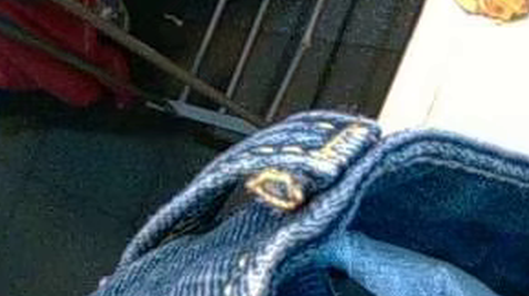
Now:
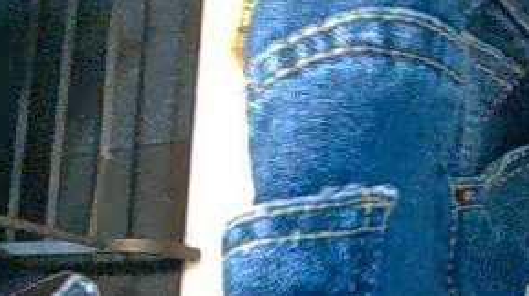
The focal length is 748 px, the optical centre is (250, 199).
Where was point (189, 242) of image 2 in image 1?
hidden
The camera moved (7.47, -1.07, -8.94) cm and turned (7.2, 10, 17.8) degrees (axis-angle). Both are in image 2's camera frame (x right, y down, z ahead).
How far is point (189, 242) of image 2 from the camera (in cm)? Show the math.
Same point in image 1: hidden, so can't triangulate
Estimated depth: about 123.7 cm
